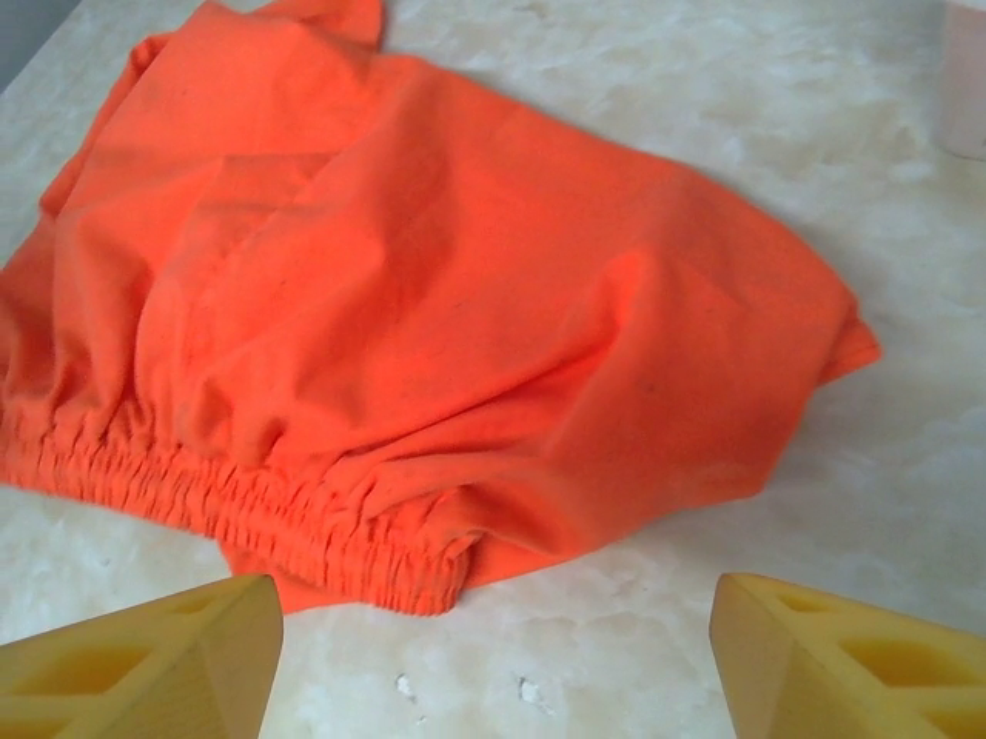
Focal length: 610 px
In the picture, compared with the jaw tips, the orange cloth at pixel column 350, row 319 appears higher.
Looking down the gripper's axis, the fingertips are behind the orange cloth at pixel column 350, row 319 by 171 mm.
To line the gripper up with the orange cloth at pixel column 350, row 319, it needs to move 60 mm left.
